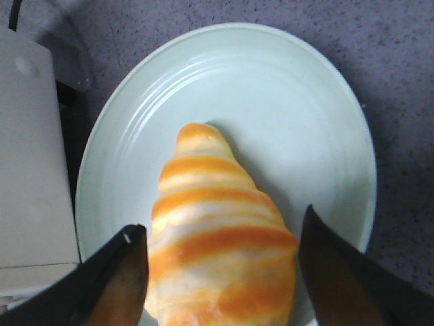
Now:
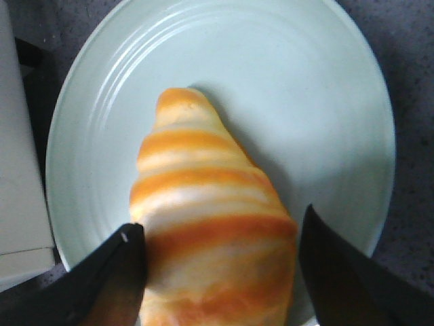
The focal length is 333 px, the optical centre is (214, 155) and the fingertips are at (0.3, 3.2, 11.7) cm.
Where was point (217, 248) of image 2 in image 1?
[233, 253]
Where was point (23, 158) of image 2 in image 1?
[57, 182]
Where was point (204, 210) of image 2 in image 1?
[222, 221]
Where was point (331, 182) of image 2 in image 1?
[326, 205]
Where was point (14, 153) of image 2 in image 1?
[51, 178]
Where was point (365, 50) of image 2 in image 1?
[350, 96]
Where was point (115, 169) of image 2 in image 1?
[137, 193]
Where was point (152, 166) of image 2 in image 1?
[174, 184]
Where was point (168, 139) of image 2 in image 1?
[189, 163]
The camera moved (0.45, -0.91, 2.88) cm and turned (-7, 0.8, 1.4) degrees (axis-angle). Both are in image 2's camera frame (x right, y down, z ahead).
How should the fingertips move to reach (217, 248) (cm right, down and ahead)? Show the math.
Same point in image 1: (233, 253)
Lens distortion: small
Without the rotation = (233, 253) rotated by (7, -0.8, -1.4) degrees = (230, 210)
Shift in y = 210 − 248 = -38 px
Pixels from centre = 210 − 155 = 55 px
Depth = (focal length × move down − pixels from centre × move ahead) ÷ shift = (333 × (-0.91) − 55 × 2.88) ÷ (-38) = (-303.03 − 158.4) ÷ (-38) = -461.43 ÷ (-38) = 12.1 cm
Right of the camera = (x − centre x) × depth ÷ focal length = (217 − 214) × 12.1 ÷ 333 = 0.1 cm
Down from the camera = (y − centre y) × depth ÷ focal length = (248 − 155) × 12.1 ÷ 333 = 3.4 cm
Offset = (right, down, depth) − fingertips = (0.1, 3.4, 12.1) − (0.3, 3.2, 11.7) = (-0.2, 0.2, 0.4) cm
Would closing now pinch that exact spot? yes
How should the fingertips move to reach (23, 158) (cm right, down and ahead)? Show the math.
Same point in image 1: (57, 182)
Lens distortion: small
Without the rotation = (57, 182) rotated by (7, -0.8, -1.4) degrees = (52, 145)
Shift in x = 52 − 23 = 29 px
Pixels from centre = 52 − 214 = -162 px
Depth = (focal length × move right − pixels from centre × move ahead) ÷ shift = (333 × 0.45 − (-162) × 2.88) ÷ 29 = (149.85 − (-466.56)) ÷ 29 = 616.41 ÷ 29 = 21.3 cm
Right of the camera = (x − centre x) × depth ÷ focal length = (23 − 214) × 21.3 ÷ 333 = -12.2 cm
Down from the camera = (y − centre y) × depth ÷ focal length = (158 − 155) × 21.3 ÷ 333 = 0.2 cm
Offset = (right, down, depth) − fingertips = (-12.2, 0.2, 21.3) − (0.3, 3.2, 11.7) = (-12.5, -3.0, 9.6) cm
Would closing now pinch that exact spot? no
